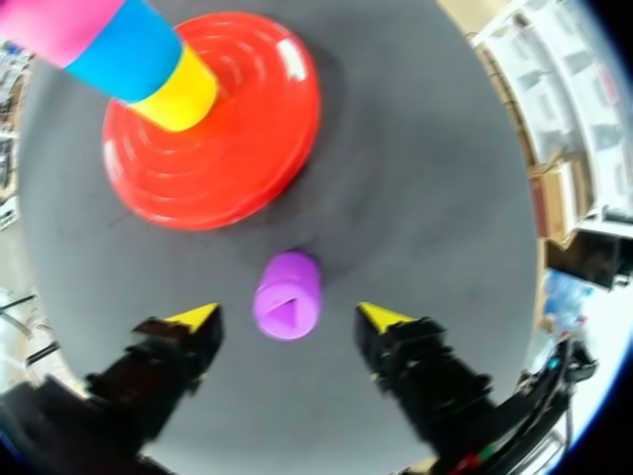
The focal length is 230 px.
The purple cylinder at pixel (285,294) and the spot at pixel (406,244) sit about 4 inches from each other.
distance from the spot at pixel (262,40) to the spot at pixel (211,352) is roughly 7 inches
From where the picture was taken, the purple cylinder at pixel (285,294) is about 4 inches away.
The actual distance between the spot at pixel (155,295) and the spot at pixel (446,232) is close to 9 inches.
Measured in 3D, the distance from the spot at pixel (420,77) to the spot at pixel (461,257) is 6 inches.
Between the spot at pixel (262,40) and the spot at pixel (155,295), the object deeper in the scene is the spot at pixel (155,295).
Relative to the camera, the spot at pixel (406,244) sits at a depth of 6 inches.
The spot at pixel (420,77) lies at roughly 5 inches from the camera.
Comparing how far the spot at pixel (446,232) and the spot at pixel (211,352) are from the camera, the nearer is the spot at pixel (211,352).
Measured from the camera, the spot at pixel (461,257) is 6 inches away.
